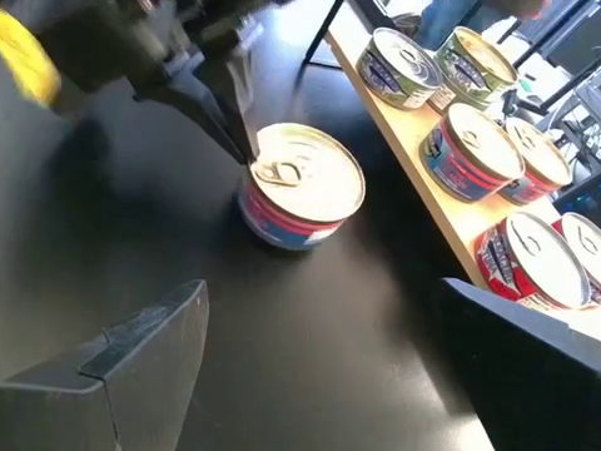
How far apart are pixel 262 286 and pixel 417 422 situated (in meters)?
0.14

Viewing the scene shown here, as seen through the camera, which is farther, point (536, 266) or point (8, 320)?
point (536, 266)

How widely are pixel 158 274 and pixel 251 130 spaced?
105 millimetres

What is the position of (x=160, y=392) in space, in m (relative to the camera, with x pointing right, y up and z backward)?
(-0.026, -0.031, -0.075)

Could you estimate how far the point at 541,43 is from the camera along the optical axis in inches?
133.49

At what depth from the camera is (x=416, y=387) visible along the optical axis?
28.9cm

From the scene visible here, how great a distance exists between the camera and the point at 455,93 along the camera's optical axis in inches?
17.08

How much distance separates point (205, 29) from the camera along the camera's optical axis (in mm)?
212

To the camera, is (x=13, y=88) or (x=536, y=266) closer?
(x=13, y=88)

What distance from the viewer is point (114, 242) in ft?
0.79

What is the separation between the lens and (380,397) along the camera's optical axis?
270 mm

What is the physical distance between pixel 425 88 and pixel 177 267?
0.29 meters

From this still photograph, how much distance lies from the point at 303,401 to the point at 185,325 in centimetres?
18.0

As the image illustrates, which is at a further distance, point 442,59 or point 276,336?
point 442,59

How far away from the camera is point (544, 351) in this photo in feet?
0.22

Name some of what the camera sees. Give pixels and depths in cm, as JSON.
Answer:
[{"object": "dark wedge", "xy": [254, 159], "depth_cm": 26.3}]

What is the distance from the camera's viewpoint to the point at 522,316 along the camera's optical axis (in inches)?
3.21

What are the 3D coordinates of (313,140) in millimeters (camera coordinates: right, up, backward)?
(9, 62, -299)
